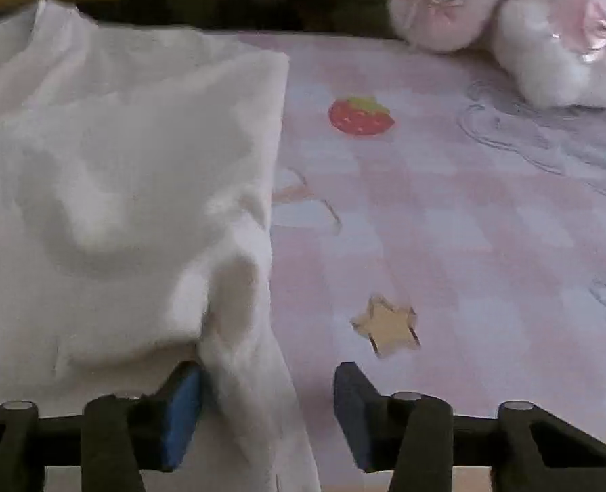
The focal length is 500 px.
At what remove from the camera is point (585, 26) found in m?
0.291

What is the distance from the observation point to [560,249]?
8.43 inches

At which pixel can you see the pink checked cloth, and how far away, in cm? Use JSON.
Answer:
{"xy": [485, 223], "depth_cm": 22.7}

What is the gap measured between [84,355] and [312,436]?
8.0 cm

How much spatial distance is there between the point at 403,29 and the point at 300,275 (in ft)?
0.762

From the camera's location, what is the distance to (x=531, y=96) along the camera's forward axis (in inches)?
11.69

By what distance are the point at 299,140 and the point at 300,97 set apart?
0.045 metres

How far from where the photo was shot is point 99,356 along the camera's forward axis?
0.492 ft

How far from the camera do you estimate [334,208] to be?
0.774ft

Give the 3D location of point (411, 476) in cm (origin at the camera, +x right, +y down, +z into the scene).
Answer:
(1.6, 3.3, 6.6)

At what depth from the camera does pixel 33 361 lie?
0.152 meters

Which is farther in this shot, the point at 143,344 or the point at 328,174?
the point at 328,174

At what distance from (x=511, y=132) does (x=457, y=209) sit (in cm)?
8.3

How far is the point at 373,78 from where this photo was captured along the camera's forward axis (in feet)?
1.047

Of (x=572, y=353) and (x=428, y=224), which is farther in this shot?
(x=428, y=224)

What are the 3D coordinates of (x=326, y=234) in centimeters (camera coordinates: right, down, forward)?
(1.0, -0.5, 22.5)

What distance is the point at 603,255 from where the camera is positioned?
21.1 cm

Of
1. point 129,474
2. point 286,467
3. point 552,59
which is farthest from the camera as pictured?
point 552,59
